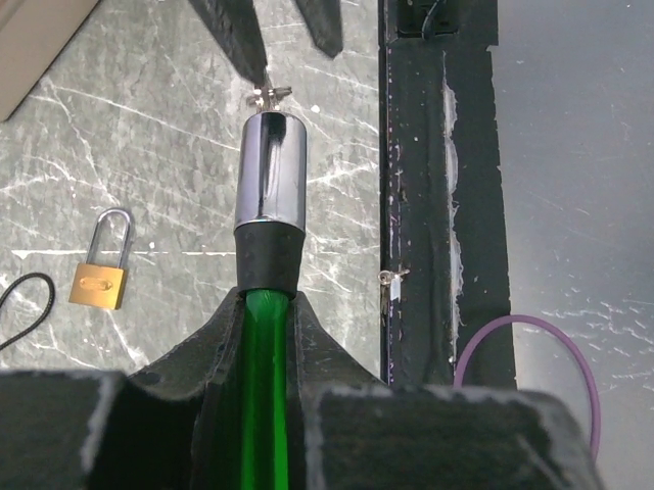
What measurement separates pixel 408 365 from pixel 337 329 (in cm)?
7.9

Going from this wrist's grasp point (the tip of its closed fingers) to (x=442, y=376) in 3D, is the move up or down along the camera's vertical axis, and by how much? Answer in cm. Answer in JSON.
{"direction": "down", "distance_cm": 11.1}

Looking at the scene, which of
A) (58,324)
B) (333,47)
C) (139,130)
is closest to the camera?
(333,47)

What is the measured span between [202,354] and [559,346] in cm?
44.1

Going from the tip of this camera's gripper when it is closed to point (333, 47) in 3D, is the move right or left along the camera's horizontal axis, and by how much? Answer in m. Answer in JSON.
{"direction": "right", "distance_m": 0.020}

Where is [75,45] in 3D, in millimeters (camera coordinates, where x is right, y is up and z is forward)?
(-331, 263, 552)

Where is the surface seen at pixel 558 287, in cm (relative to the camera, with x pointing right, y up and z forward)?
(22.9, -4.2, 45.5)

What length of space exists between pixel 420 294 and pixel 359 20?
335mm

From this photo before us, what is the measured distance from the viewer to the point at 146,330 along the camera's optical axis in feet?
1.53

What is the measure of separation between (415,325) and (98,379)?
1.447ft

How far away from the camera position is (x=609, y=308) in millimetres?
449

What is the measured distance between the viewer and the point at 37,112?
1.748ft

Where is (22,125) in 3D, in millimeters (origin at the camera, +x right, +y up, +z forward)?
(-388, 154, 530)

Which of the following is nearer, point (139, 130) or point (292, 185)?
point (292, 185)

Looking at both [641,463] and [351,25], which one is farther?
[351,25]

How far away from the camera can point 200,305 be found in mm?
471

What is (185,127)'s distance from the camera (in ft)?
1.70

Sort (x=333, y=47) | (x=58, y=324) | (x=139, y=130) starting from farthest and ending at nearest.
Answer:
(x=139, y=130), (x=58, y=324), (x=333, y=47)

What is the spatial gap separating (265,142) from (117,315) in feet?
1.36

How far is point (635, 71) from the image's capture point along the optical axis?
1.650 feet

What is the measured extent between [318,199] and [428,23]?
0.799 ft

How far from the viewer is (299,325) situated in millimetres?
107

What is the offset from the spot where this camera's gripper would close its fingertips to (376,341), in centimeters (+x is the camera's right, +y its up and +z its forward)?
(6.8, -8.0, 30.7)

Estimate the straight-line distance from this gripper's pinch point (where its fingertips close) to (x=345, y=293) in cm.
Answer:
32.3

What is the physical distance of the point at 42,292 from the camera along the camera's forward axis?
48.1 cm

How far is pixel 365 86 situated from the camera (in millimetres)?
518

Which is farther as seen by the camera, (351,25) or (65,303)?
(351,25)
